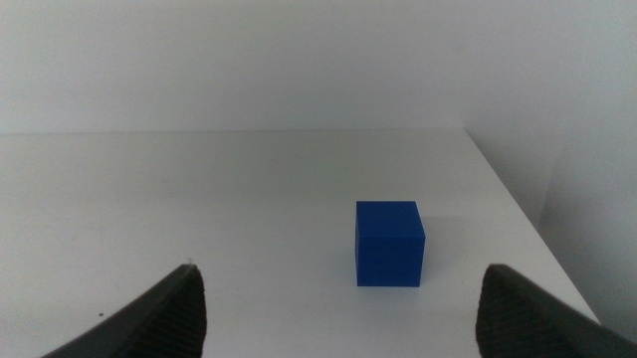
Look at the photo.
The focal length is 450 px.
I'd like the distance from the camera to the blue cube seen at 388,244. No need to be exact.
33 centimetres
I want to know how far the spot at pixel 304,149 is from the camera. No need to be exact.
59 centimetres
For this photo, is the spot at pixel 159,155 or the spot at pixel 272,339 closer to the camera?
the spot at pixel 272,339
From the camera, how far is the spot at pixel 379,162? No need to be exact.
56 centimetres
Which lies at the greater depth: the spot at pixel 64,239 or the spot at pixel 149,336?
the spot at pixel 64,239
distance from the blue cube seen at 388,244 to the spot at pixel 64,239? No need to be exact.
30 centimetres
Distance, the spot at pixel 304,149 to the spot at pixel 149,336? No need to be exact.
51 centimetres
